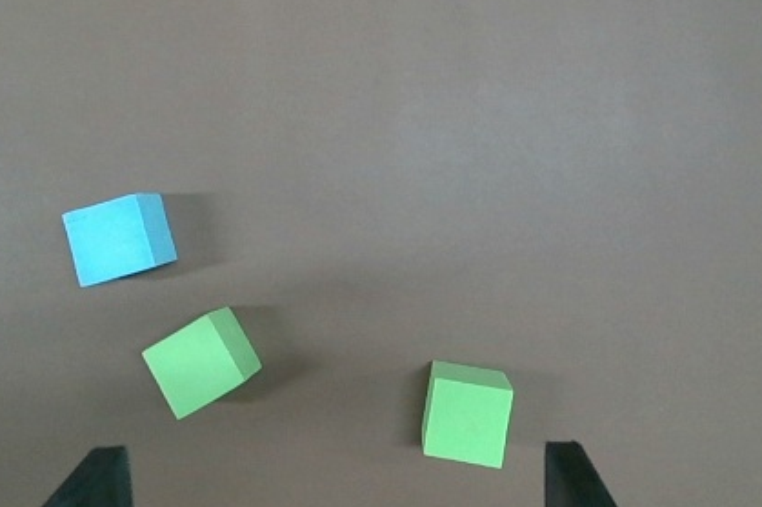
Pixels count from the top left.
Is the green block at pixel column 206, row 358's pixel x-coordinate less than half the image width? yes
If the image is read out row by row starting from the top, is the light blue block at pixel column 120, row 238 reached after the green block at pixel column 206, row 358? no
